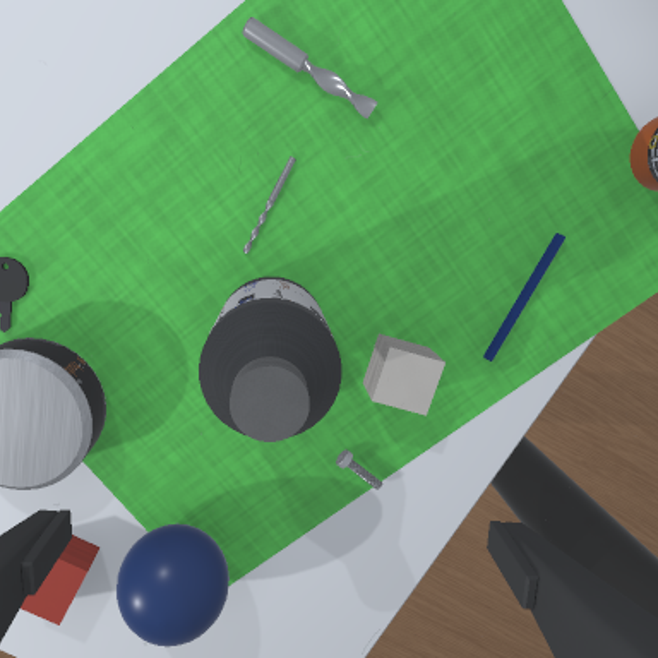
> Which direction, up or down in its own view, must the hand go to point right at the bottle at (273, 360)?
Up
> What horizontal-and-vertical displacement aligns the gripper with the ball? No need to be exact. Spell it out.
Left six centimetres / down thirteen centimetres
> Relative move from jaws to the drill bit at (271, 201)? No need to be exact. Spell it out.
Left one centimetre / up seven centimetres / forward twenty-one centimetres
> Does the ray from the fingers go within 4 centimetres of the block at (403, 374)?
No
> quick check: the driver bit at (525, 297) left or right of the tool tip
Right
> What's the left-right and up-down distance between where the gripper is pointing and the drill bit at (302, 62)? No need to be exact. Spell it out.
Right one centimetre / up fifteen centimetres
